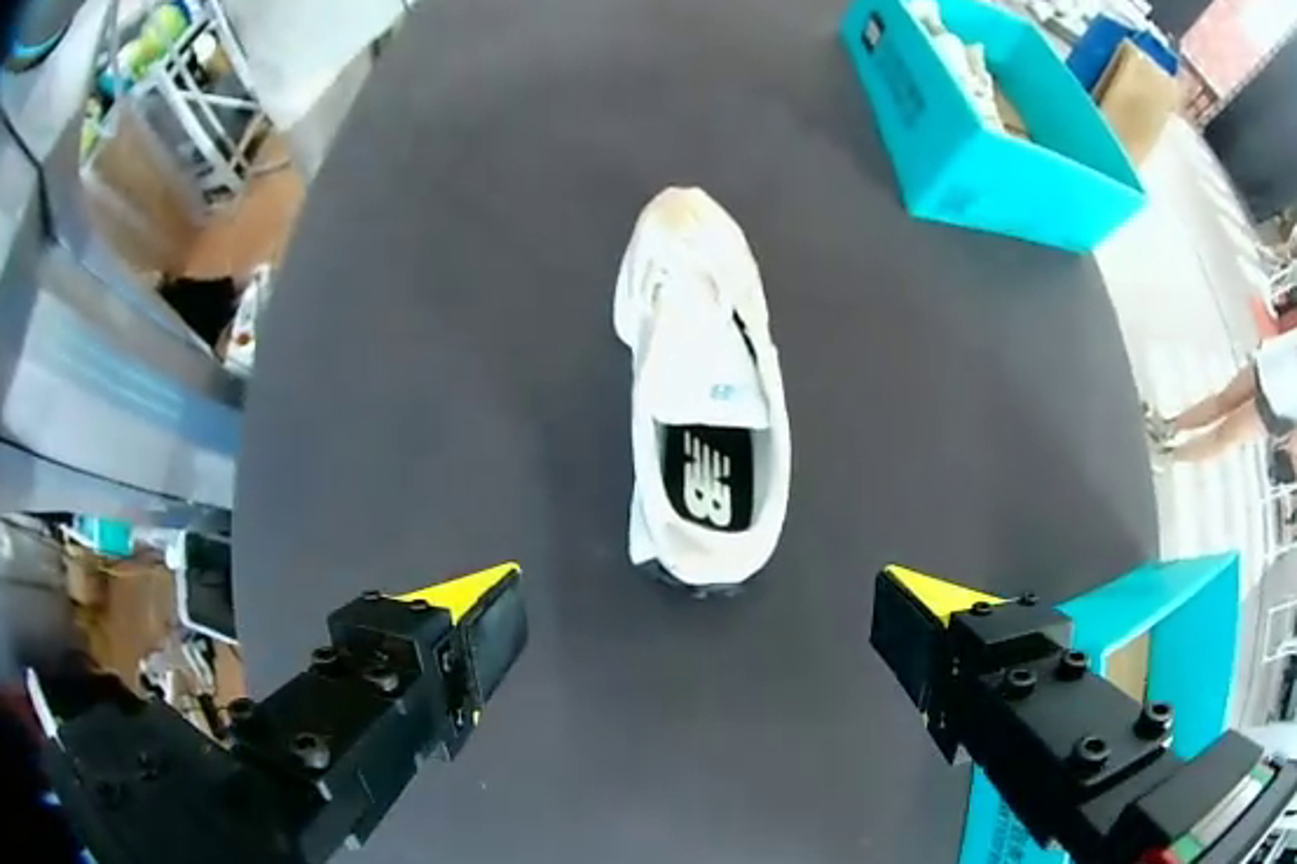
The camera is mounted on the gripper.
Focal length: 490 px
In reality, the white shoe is 8.9 cm wide.
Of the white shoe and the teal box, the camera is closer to the white shoe.
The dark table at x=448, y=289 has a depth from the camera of 36.3 cm.
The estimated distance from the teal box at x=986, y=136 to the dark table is 47.3 cm.
